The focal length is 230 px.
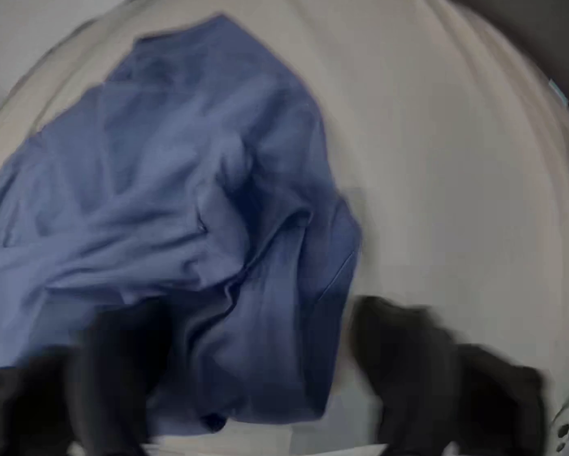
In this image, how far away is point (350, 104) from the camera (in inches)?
5.43

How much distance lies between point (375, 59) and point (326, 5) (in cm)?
13.1

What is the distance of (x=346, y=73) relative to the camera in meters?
0.147

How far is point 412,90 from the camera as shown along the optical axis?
0.138 metres

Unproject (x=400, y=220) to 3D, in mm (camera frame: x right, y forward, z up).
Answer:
(63, 116, 3)

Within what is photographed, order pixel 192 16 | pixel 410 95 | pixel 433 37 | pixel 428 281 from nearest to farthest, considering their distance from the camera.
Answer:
1. pixel 428 281
2. pixel 410 95
3. pixel 433 37
4. pixel 192 16

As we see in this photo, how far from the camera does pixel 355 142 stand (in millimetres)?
130

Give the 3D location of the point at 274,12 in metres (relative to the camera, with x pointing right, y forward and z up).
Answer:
(-0.005, 0.189, 0.249)

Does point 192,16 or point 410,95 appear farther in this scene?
point 192,16

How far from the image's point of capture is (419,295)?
0.355 feet

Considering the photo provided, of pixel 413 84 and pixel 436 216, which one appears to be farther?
pixel 413 84

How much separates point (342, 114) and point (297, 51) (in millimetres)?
85

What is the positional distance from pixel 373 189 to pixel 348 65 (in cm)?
11.0

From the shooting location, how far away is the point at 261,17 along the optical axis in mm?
187

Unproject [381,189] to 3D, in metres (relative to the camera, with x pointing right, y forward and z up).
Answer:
(0.055, 0.121, 0.020)

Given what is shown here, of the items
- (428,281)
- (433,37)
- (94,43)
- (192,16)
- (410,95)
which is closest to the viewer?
(428,281)

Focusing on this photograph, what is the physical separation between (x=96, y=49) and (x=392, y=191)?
52.2cm

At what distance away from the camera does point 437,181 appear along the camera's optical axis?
0.389ft

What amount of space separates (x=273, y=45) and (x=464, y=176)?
0.205m

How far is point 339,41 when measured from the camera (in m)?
0.160

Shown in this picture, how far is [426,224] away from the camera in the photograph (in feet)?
0.372

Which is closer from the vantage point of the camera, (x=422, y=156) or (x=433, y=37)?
(x=422, y=156)

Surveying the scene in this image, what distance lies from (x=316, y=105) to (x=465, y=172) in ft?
0.403
